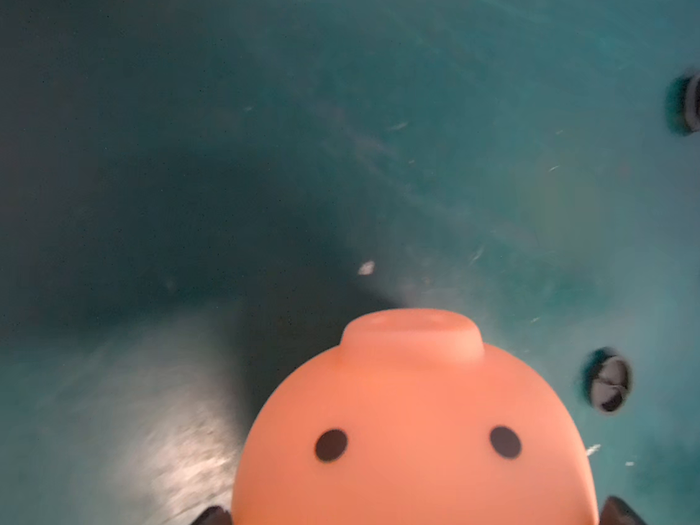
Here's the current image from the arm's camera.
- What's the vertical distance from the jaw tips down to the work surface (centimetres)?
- I'd estimate 9.0 cm.
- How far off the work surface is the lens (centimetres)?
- The camera is at 16.8 cm.
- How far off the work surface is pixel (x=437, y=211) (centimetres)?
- Its height is 0.0 cm.
